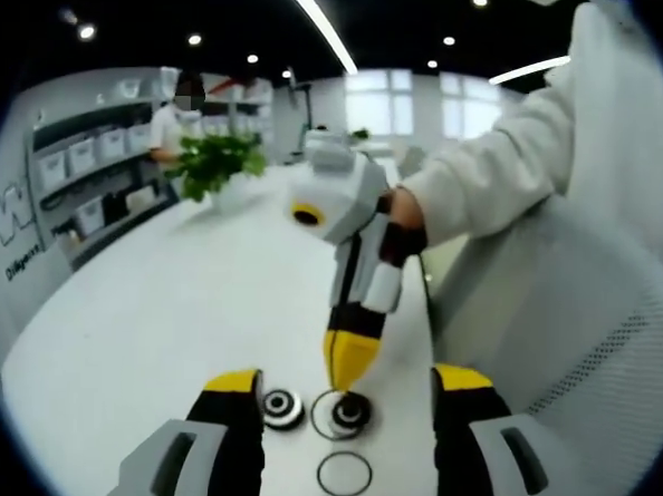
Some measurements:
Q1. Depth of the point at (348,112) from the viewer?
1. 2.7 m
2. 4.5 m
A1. 2.

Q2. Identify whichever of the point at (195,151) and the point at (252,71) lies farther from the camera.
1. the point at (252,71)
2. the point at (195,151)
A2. 1.

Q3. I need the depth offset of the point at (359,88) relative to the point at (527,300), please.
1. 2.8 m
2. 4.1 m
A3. 2.

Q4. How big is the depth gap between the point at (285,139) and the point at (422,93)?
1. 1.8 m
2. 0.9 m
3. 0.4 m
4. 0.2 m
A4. 2.

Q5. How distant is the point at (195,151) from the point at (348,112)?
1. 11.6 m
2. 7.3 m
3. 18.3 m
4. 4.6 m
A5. 4.

